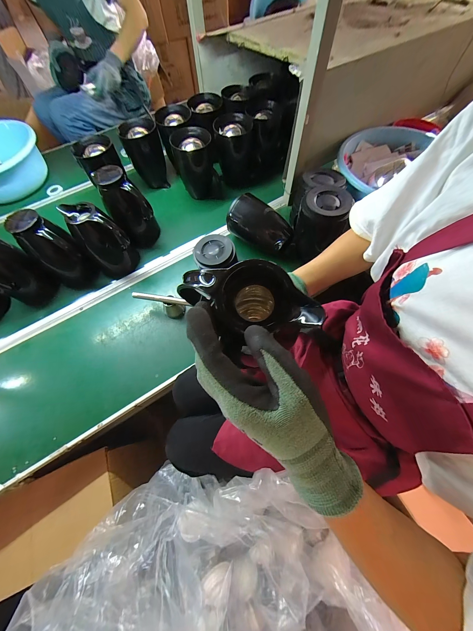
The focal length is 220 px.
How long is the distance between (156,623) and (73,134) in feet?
5.441

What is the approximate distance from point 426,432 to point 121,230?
2.343ft

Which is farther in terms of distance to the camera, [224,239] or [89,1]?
[89,1]

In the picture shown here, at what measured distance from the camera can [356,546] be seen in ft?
0.649

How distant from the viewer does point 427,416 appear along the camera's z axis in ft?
0.683

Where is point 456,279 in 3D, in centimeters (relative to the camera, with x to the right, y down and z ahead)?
(19.0, -3.1, 19.0)

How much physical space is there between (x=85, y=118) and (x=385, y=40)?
1.185 metres

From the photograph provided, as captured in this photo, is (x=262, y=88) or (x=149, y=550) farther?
(x=262, y=88)

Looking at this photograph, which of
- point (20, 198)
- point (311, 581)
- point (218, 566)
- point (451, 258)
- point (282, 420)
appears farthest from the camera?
point (20, 198)

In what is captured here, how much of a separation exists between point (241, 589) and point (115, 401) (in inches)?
18.75

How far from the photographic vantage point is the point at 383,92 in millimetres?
748

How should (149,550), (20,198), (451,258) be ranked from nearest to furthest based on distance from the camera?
(451,258), (149,550), (20,198)

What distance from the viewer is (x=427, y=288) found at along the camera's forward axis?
212 mm

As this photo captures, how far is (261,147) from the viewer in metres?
0.813

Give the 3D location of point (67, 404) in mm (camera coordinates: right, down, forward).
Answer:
(-437, 231, 571)

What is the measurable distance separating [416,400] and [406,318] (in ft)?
0.269

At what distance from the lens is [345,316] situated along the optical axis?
1.479ft

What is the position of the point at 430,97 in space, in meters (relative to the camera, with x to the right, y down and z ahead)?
(0.759, -0.851, 0.861)

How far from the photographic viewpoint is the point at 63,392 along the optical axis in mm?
588

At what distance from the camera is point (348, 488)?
0.538 feet

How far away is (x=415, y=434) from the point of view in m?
0.237

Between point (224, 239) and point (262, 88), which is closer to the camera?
point (224, 239)

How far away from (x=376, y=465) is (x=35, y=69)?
2.391 metres
